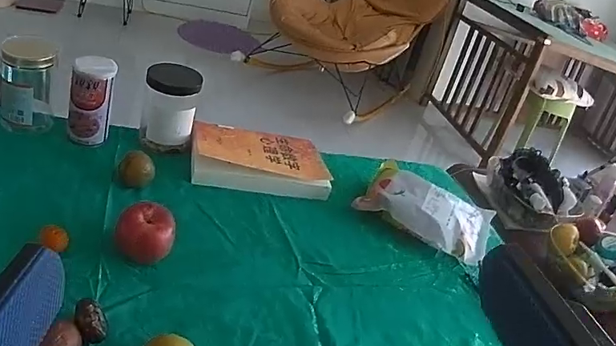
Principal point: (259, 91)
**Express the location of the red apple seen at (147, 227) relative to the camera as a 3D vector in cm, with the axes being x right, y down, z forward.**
[-13.3, 13.7, 52.2]

